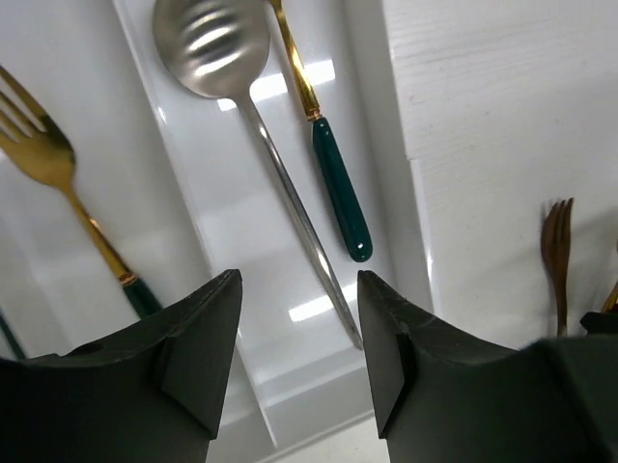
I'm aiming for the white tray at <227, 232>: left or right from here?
left
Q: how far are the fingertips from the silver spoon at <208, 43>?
10.1cm
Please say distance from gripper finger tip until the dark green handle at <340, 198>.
6.5cm
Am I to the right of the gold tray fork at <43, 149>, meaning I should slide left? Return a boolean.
true
